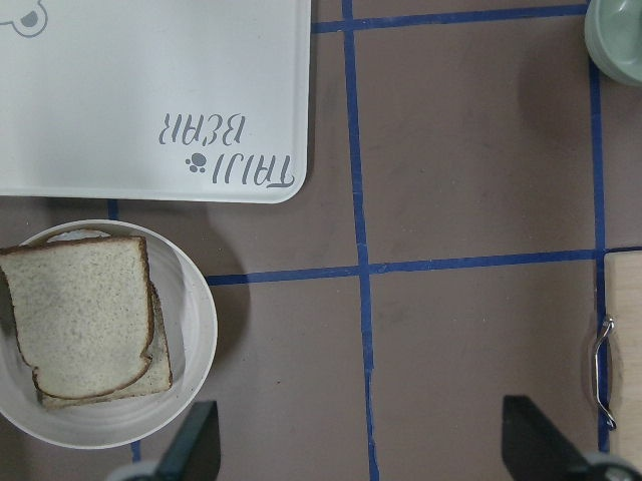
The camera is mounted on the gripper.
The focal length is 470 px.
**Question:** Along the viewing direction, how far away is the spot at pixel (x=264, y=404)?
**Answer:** 18.8 inches

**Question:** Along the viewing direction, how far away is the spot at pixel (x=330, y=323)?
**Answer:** 18.5 inches

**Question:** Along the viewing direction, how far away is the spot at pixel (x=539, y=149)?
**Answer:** 17.9 inches

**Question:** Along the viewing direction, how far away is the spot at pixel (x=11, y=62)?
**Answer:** 17.8 inches

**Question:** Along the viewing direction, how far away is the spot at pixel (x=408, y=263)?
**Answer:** 18.3 inches

